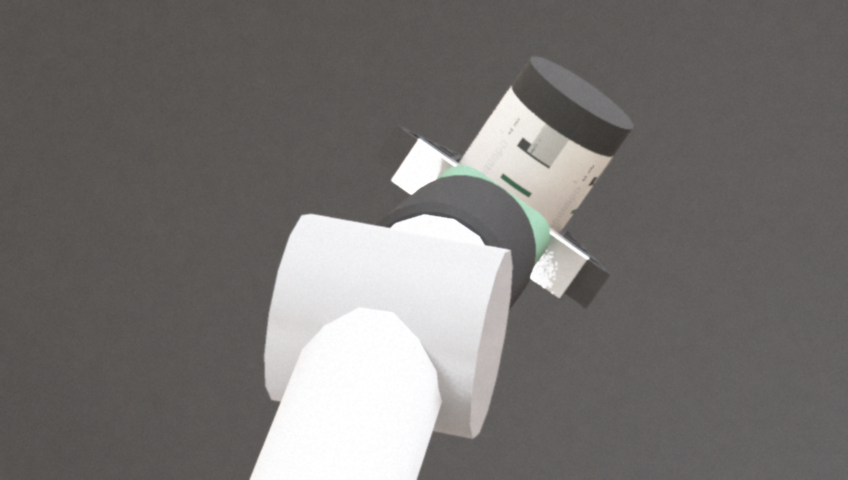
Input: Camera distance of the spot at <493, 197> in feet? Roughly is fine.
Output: ~3 feet
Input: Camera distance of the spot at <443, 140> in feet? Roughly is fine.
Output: ~7 feet
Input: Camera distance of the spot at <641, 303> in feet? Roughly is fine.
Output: ~7 feet
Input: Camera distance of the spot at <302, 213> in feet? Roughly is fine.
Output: ~7 feet
